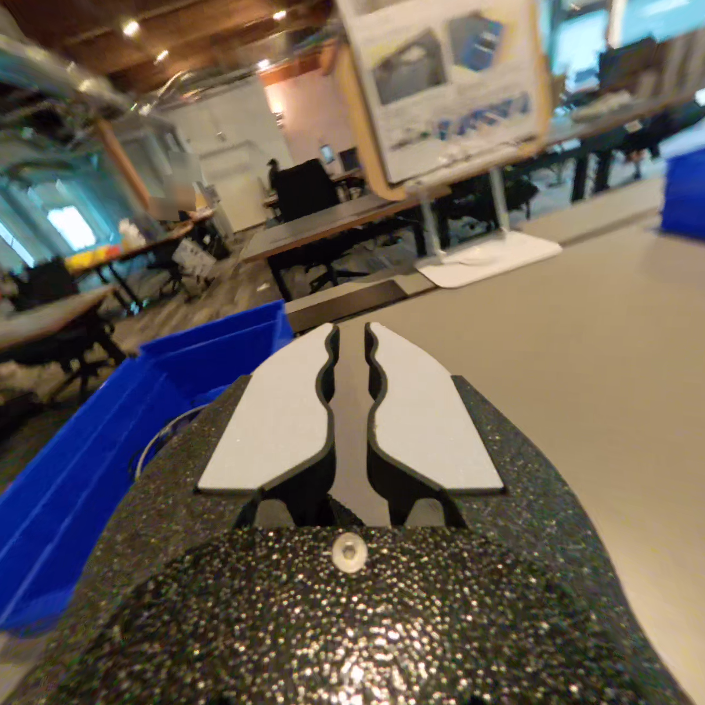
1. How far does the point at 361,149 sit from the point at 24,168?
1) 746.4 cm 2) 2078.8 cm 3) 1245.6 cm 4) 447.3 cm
1
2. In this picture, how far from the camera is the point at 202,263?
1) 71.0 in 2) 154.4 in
2
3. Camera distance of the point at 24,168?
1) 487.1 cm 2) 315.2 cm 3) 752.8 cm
1
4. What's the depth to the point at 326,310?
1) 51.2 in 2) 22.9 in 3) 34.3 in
2
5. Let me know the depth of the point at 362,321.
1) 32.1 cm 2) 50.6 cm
2
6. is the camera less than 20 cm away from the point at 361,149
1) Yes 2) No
2
